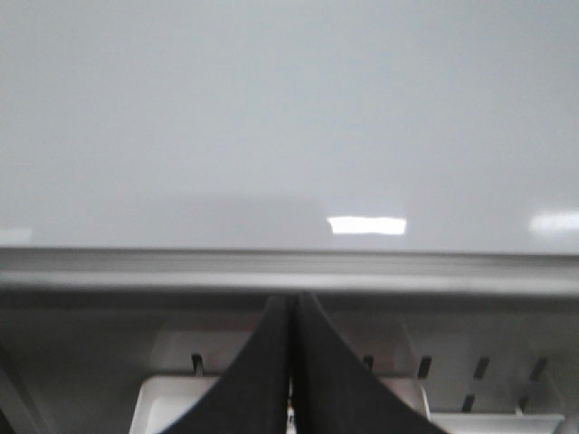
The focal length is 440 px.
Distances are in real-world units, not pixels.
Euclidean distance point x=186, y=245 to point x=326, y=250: 6.8 cm.
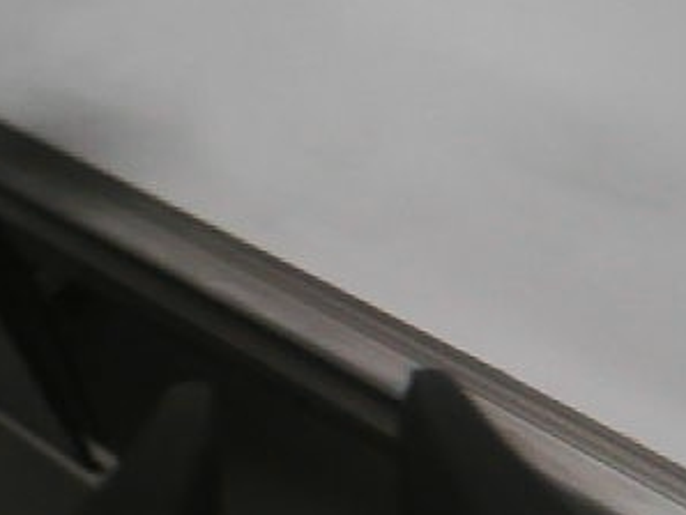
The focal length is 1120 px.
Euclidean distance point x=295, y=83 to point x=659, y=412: 12.7 cm.
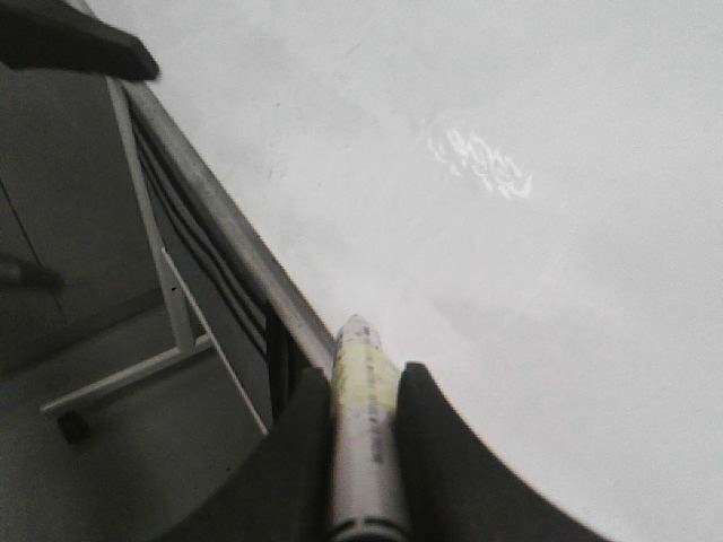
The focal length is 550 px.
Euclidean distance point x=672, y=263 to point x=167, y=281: 97.7 cm.
